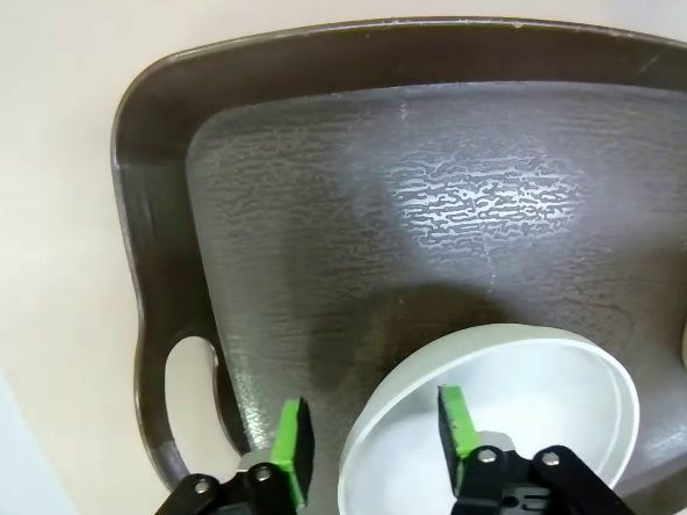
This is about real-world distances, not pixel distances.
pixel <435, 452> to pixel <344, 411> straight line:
4.5cm
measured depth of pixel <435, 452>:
15.7cm
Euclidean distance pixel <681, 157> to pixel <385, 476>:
21.8cm
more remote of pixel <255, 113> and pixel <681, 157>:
pixel <681, 157>
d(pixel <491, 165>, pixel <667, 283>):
13.5cm
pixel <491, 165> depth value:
16.0cm
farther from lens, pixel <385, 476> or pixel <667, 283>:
pixel <667, 283>
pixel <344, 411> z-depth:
17.8cm
